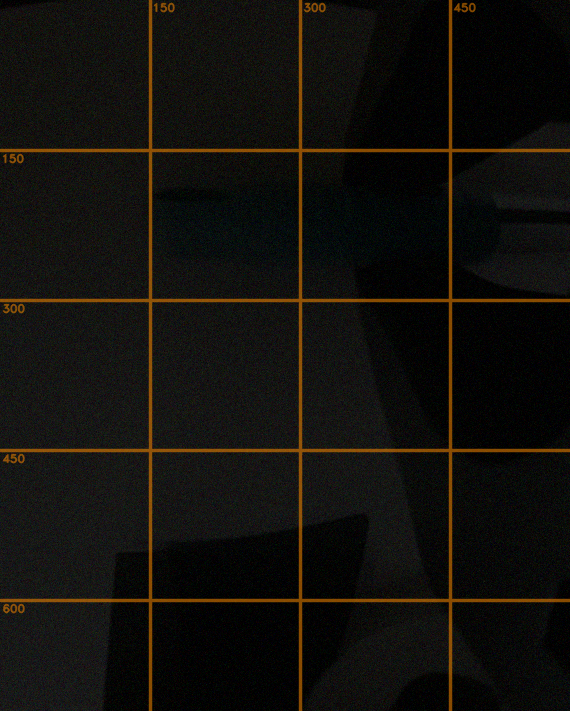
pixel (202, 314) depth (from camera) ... 10.4 centimeters.
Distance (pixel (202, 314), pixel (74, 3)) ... 13.0 centimeters.
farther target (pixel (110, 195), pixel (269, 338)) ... Pixel (269, 338).
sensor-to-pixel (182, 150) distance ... 9.0 centimeters.
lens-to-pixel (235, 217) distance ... 8.3 centimeters.
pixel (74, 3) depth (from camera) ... 6.1 centimeters.
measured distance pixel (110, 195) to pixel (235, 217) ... 4.3 centimeters.
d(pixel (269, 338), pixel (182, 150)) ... 6.7 centimeters.
